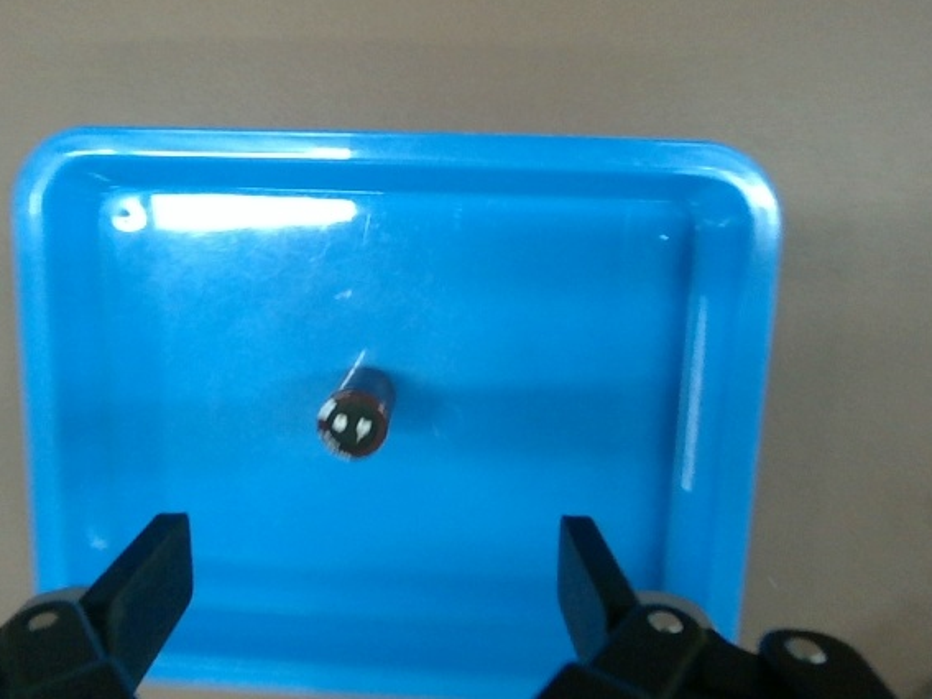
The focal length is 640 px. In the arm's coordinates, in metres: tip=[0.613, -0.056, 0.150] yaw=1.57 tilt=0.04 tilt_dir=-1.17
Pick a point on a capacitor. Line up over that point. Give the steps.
Capacitor: pixel (355, 413)
Spot straight below the gripper: (406, 406)
Error right in the image ≈ -0.018 m
Error up in the image ≈ 0.009 m
Image right, in the arm's axes = (cos(yaw), sin(yaw)) = (cos(1.57), sin(1.57)) = (0.001, 1.000)
Image up, in the arm's axes = (-sin(yaw), cos(yaw)) = (-1.000, 0.001)
Move = error right × image right + error up × image up = -0.018 × (0.001, 1.000) + 0.009 × (-1.000, 0.001) = (-0.009, -0.018) m
Goal = tip + move = (0.613, -0.056) + (-0.009, -0.018) = (0.604, -0.074) m
Distance to move = √((-0.009)² + (-0.018)²) = 0.02012 m
Lined up to begin with (within 0.02 m)? 0.02012 ≥ 0.02, so no
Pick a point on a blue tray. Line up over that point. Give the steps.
Blue tray: pixel (375, 148)
Spot straight below the gripper: (406, 406)
Error right in the image ≈ -0.008 m
Error up in the image ≈ 0.119 m
Image right, in the arm's axes = (cos(yaw), sin(yaw)) = (cos(1.57), sin(1.57)) = (0.001, 1.000)
Image up, in the arm's axes = (-sin(yaw), cos(yaw)) = (-1.000, 0.001)
Move = error right × image right + error up × image up = -0.008 × (0.001, 1.000) + 0.119 × (-1.000, 0.001) = (-0.119, -0.008) m
Goal = tip + move = (0.613, -0.056) + (-0.119, -0.008) = (0.494, -0.064) m
Distance to move = √((-0.119)² + (-0.008)²) = 0.119 m
Lined up to begin with (within 0.02 m)? 0.119 ≥ 0.02, so no
